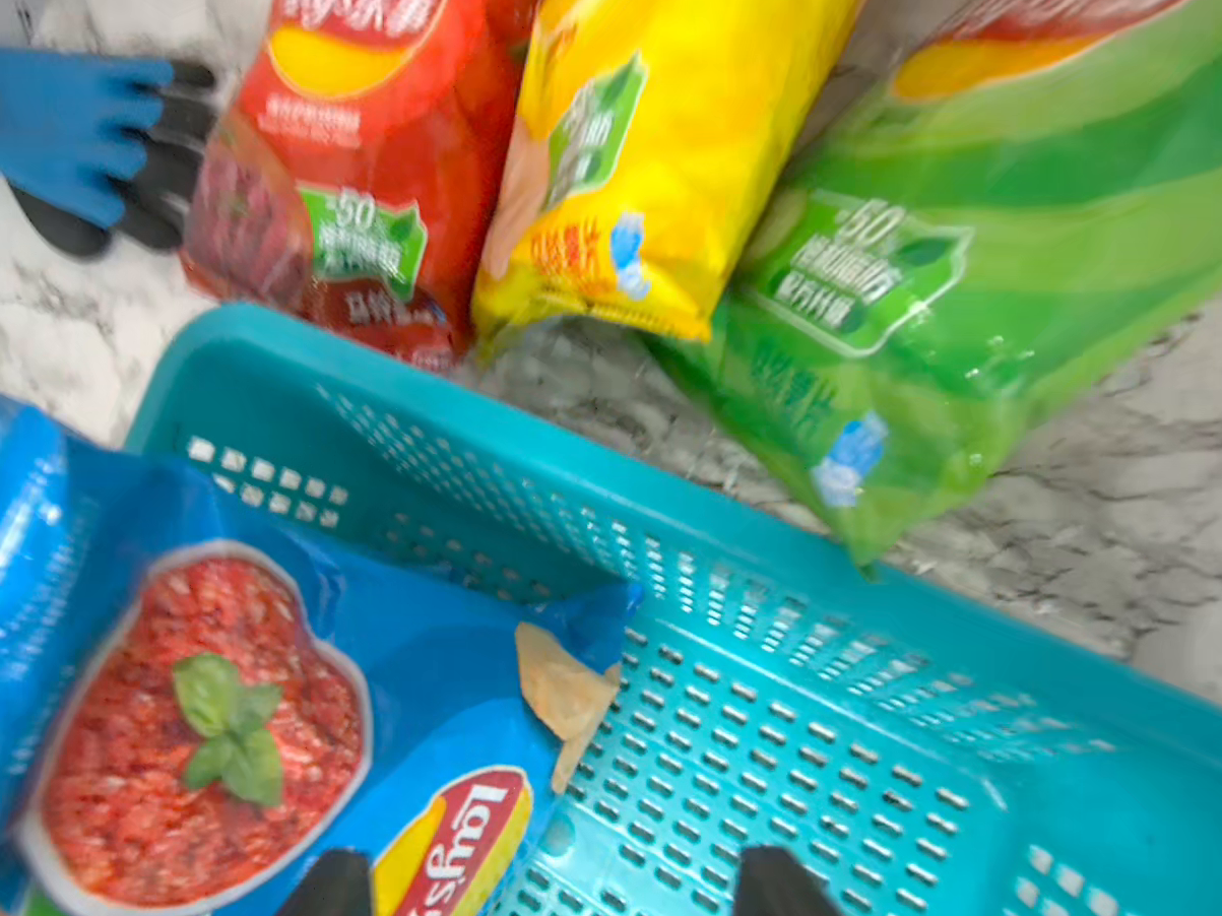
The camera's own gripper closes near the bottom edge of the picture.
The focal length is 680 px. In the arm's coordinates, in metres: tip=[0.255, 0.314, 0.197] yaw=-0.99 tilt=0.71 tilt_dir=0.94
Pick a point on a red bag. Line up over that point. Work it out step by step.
Red bag: at (350, 174)
Spot straight below the gripper: (671, 737)
Gap right in the picture ≈ -0.110 m
Gap up in the picture ≈ 0.200 m
Picture right, in the arm's axes = (cos(yaw), sin(yaw)) = (cos(-0.99), sin(-0.99)) = (0.549, -0.836)
Picture up, in the arm's axes = (-sin(yaw), cos(yaw)) = (0.836, 0.549)
Move = gap right * picture right + gap up * picture up = -0.110 * (0.549, -0.836) + 0.200 * (0.836, 0.549) = (0.107, 0.202) m
Goal = tip + move = (0.255, 0.314) + (0.107, 0.202) = (0.362, 0.516) m
Length of the move = sqrt(0.107^2 + 0.202^2) = 0.229 m
Lined up to begin with (within 0.02 m)? 0.229 >= 0.02, so no
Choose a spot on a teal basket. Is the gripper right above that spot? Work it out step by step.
Teal basket: at (1143, 898)
Spot straight below the gripper: (671, 737)
Gap right in the picture ≈ 0.126 m
Gap up in the picture ≈ -0.027 m
Picture right, in the arm's axes = (cos(yaw), sin(yaw)) = (cos(-0.99), sin(-0.99)) = (0.549, -0.836)
Picture up, in the arm's axes = (-sin(yaw), cos(yaw)) = (0.836, 0.549)
Move = gap right * picture right + gap up * picture up = 0.126 * (0.549, -0.836) + (-0.027) * (0.836, 0.549) = (0.047, -0.120) m
Goal = tip + move = (0.255, 0.314) + (0.047, -0.120) = (0.302, 0.194) m
Length of the move = sqrt(0.047^2 + (-0.120)^2) = 0.129 m
Lined up (within 0.02 m)? 0.129 >= 0.02, so no
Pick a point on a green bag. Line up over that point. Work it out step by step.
Green bag: at (1211, 56)
Spot straight below the gripper: (671, 737)
Gap right in the picture ≈ 0.132 m
Gap up in the picture ≈ 0.149 m
Picture right, in the arm's axes = (cos(yaw), sin(yaw)) = (cos(-0.99), sin(-0.99)) = (0.549, -0.836)
Picture up, in the arm's axes = (-sin(yaw), cos(yaw)) = (0.836, 0.549)
Move = gap right * picture right + gap up * picture up = 0.132 * (0.549, -0.836) + 0.149 * (0.836, 0.549) = (0.197, -0.029) m
Goal = tip + move = (0.255, 0.314) + (0.197, -0.029) = (0.452, 0.285) m
Length of the move = sqrt(0.197^2 + (-0.029)^2) = 0.199 m
Lined up to begin with (within 0.02 m)? 0.199 >= 0.02, so no
